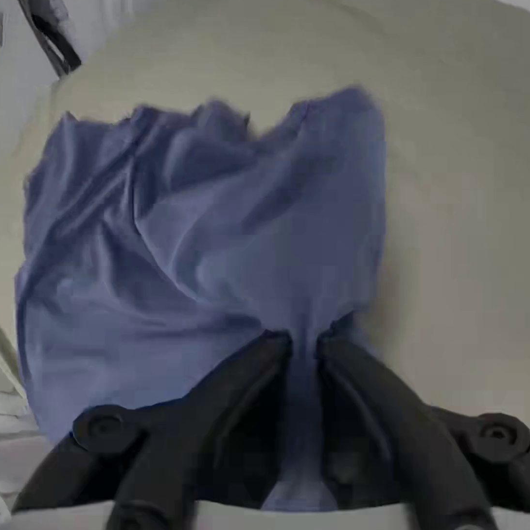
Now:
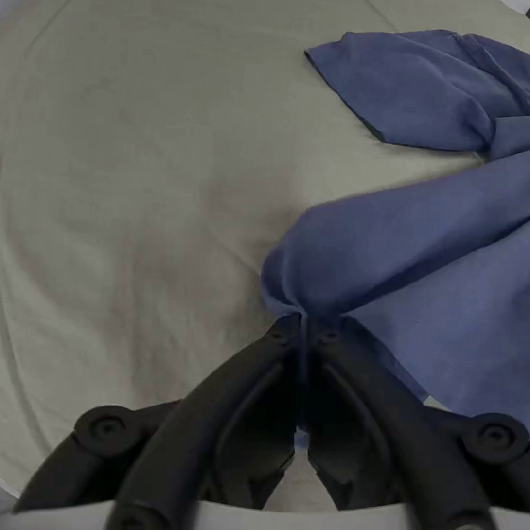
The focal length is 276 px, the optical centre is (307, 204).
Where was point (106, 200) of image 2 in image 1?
[499, 310]
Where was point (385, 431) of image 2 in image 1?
on the gripper
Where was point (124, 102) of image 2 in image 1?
[477, 212]
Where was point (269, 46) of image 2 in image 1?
out of view
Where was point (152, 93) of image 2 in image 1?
[496, 207]
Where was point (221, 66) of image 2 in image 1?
out of view
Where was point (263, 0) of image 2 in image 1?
[513, 102]
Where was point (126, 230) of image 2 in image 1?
[517, 334]
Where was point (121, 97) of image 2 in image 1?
[472, 205]
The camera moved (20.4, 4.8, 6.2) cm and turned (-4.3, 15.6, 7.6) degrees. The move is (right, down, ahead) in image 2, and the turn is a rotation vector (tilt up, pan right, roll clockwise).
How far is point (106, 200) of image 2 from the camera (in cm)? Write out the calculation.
Same point in image 1: (499, 310)
Lens distortion: too large to triangulate
Depth ≈ 12.5 cm
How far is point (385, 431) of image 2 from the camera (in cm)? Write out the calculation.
Same point in image 1: it moves with the camera, so can't triangulate
Depth ≈ 4.8 cm
